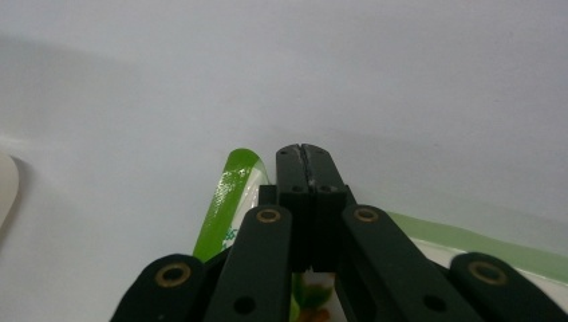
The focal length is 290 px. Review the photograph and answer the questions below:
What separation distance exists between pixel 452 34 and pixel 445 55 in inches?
0.43

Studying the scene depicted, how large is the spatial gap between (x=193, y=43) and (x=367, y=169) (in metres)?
0.116

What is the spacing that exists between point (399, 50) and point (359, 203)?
0.071 meters

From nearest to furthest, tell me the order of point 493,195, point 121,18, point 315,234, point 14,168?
point 315,234
point 493,195
point 14,168
point 121,18

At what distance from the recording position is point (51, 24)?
196 millimetres

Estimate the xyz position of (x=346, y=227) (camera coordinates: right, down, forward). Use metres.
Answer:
(0.015, 0.016, 0.070)

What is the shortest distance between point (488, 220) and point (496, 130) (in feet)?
0.113

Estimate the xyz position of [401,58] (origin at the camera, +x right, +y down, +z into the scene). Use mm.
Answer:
(52, -45, 128)

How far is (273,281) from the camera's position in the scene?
53mm

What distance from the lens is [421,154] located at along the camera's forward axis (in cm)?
11.5

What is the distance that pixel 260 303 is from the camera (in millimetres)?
48

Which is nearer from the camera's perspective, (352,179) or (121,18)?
(352,179)

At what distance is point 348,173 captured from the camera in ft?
0.394

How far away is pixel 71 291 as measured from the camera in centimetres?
13.6

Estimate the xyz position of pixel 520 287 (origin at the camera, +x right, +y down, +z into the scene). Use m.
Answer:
(0.043, 0.023, 0.053)

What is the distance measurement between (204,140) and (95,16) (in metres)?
0.126

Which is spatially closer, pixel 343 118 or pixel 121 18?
pixel 343 118

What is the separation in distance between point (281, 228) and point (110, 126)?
0.444 feet

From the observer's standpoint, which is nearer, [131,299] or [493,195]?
[131,299]

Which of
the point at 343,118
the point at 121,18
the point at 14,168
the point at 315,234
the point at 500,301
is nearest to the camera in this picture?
the point at 500,301

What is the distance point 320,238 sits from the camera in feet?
0.263

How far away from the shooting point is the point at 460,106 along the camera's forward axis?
0.116 m

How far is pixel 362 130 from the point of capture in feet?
0.406
